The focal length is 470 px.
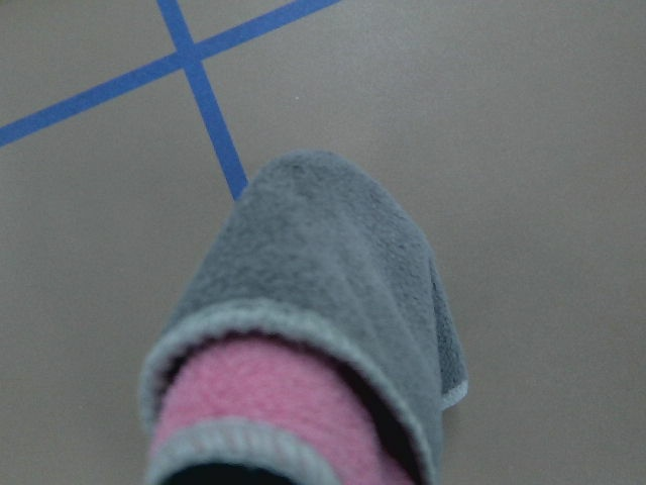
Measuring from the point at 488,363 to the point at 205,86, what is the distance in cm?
19.4

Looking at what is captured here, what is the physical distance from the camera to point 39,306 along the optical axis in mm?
234

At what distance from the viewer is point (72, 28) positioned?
24.9 centimetres

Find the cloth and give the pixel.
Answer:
[324,303]

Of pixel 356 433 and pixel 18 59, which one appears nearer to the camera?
pixel 356 433

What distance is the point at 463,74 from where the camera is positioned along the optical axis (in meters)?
0.231

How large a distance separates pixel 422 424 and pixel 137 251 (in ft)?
0.560

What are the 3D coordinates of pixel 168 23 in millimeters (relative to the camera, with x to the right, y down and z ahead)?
(-82, -114, 245)

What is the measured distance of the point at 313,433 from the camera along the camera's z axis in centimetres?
9.0

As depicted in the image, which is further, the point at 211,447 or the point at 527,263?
the point at 527,263

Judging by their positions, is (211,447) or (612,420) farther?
(612,420)

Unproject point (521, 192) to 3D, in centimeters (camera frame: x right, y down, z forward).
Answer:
(9.4, -2.3, 22.3)

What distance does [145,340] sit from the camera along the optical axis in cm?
22.9

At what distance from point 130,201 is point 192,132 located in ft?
0.153

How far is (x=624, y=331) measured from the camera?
21.3cm

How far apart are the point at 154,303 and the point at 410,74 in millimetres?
170

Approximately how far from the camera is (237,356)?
10.1cm

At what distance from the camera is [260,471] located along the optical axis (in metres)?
0.109
